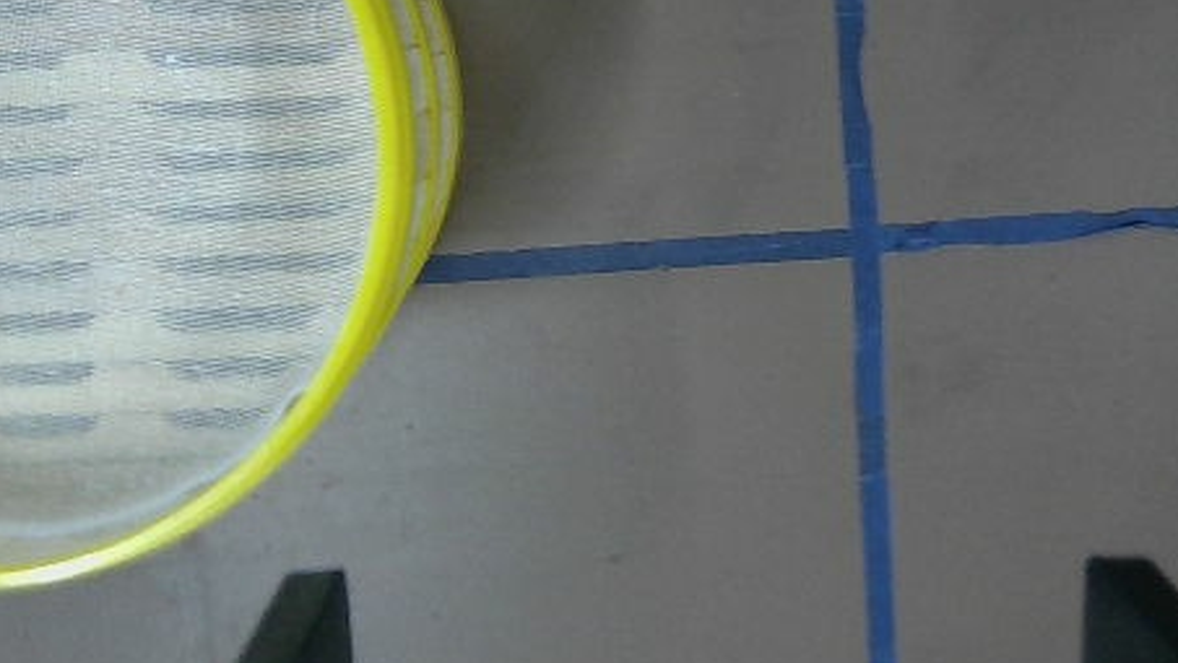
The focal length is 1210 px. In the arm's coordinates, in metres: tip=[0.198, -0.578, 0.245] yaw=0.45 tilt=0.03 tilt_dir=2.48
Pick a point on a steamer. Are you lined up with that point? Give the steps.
Steamer: at (45, 136)
Spot straight below the gripper: (668, 267)
Gap right in the image ≈ -0.167 m
Gap up in the image ≈ 0.053 m
Image right, in the arm's axes = (cos(yaw), sin(yaw)) = (cos(0.45), sin(0.45)) = (0.900, 0.435)
Image up, in the arm's axes = (-sin(yaw), cos(yaw)) = (-0.435, 0.900)
Move = gap right · image right + gap up · image up = -0.167 · (0.900, 0.435) + 0.053 · (-0.435, 0.900) = (-0.173, -0.025) m
Goal = tip + move = (0.198, -0.578) + (-0.173, -0.025) = (0.025, -0.603) m
Length of the move = √((-0.173)² + (-0.025)²) = 0.175 m
Lined up (within 0.02 m)? 0.175 ≥ 0.02, so no
